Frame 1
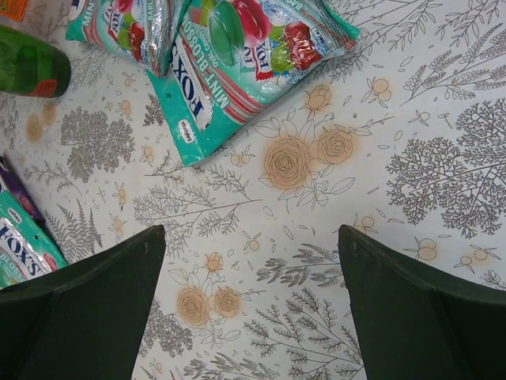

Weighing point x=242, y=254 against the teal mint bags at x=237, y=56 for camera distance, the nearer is the teal mint bags at x=237, y=56.
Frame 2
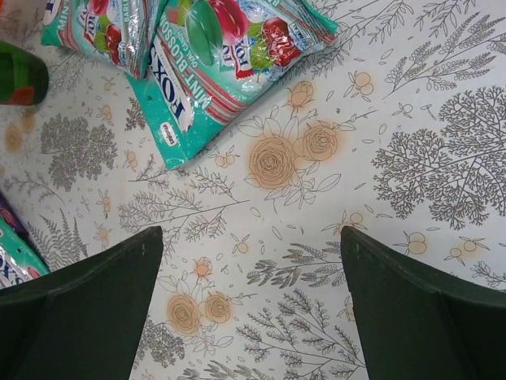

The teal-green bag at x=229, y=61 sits 23.5 centimeters from the camera.
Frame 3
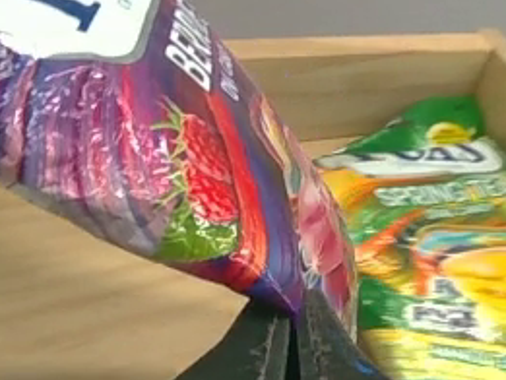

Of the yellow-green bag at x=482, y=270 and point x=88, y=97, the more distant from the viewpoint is the yellow-green bag at x=482, y=270.
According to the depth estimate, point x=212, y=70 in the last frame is 13.6 centimeters from the camera.
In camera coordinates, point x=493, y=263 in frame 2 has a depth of 19.5 centimeters.
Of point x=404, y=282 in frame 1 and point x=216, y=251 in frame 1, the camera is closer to point x=404, y=282 in frame 1.
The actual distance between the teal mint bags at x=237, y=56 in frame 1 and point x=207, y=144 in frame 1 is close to 7.6 centimeters.
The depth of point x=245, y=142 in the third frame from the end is 27.0 centimeters.
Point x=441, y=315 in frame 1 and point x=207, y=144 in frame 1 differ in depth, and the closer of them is point x=441, y=315 in frame 1.
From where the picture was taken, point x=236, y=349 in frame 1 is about 28.8 centimeters away.
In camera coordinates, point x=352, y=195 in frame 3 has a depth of 29.5 centimeters.
